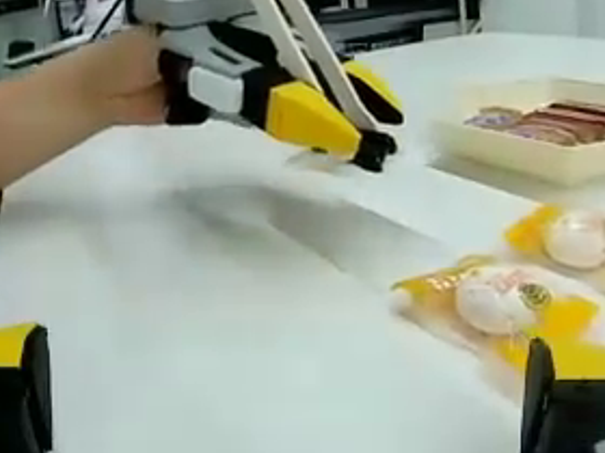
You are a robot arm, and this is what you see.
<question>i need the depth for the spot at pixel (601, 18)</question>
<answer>198.3 centimetres.</answer>
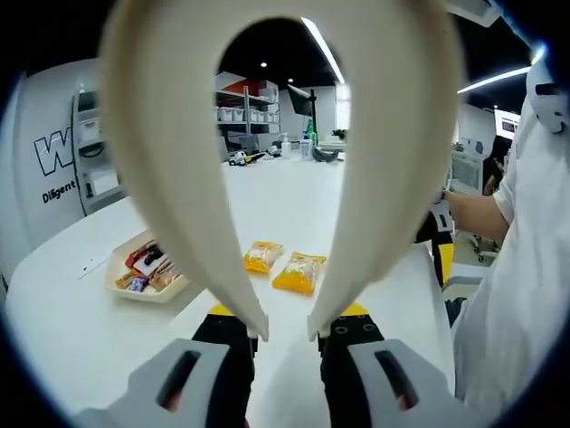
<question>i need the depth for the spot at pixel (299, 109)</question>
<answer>181.6 centimetres.</answer>
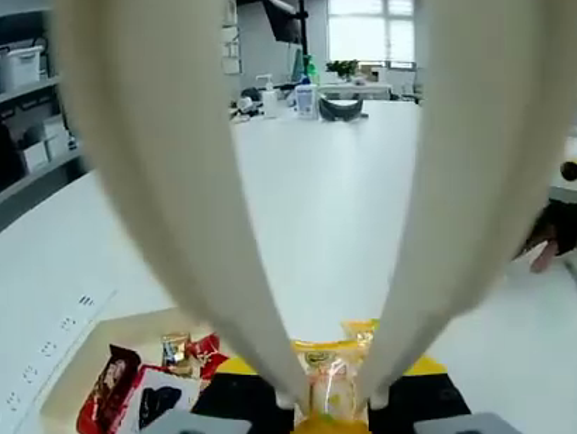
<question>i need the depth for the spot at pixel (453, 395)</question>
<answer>6.1 centimetres.</answer>
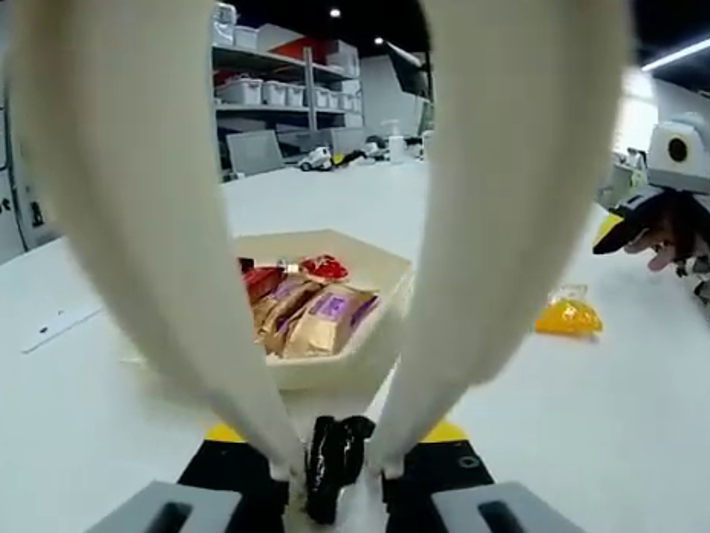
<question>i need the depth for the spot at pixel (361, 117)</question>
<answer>410.0 centimetres.</answer>
